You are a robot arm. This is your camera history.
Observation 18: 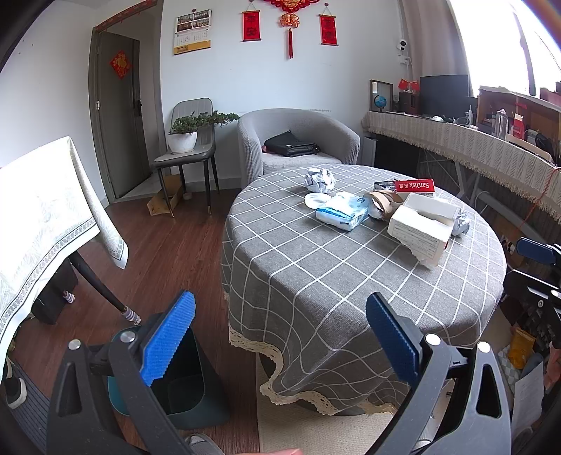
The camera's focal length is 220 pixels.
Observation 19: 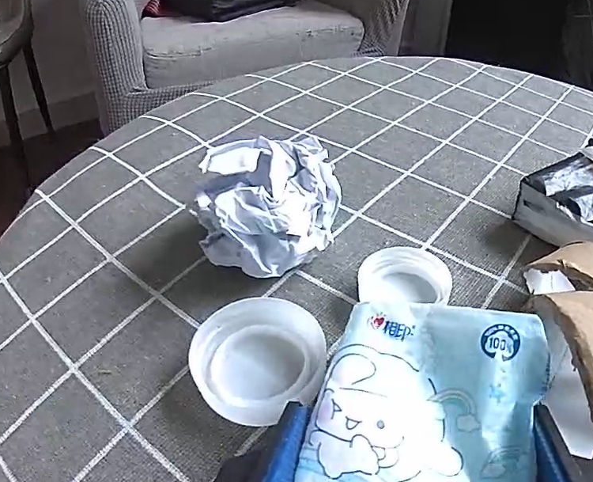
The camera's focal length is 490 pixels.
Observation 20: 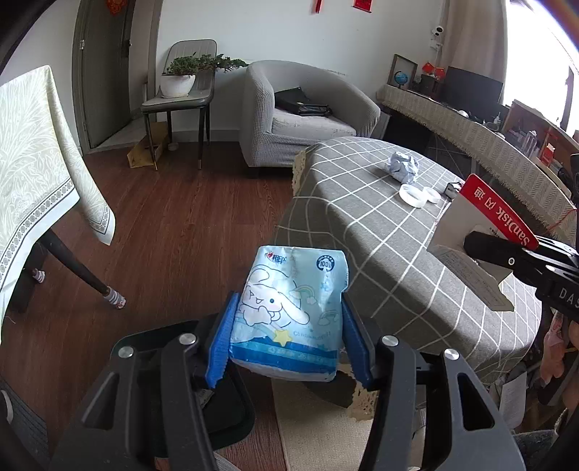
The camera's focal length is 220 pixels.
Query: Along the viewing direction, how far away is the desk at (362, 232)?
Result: About 19.0 cm.
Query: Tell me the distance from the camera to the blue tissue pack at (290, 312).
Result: About 10.7 cm.
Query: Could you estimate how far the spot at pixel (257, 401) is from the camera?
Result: About 47.2 cm.
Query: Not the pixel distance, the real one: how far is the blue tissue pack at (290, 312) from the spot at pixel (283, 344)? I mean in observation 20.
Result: About 1.8 cm.
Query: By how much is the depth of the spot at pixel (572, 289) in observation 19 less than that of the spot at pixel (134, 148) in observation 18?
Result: 195.8 cm.
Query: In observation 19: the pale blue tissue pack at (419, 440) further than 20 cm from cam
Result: No.
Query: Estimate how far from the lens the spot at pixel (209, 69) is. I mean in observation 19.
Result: About 92.0 cm.
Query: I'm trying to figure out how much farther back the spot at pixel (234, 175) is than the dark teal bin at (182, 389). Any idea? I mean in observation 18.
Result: About 129.0 cm.
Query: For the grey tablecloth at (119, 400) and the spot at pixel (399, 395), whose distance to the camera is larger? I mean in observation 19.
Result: The grey tablecloth at (119, 400).
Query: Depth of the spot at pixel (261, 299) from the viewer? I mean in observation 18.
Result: About 21.8 cm.
